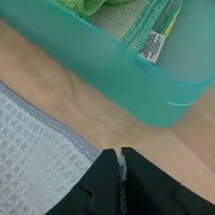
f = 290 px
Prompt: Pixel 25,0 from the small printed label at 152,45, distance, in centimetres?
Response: About 9.7 cm.

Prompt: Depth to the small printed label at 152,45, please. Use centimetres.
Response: About 21.9 cm.

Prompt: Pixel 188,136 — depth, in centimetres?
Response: About 21.1 cm.

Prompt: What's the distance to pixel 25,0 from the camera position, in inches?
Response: About 7.8 in.

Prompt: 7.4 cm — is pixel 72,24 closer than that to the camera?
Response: No.

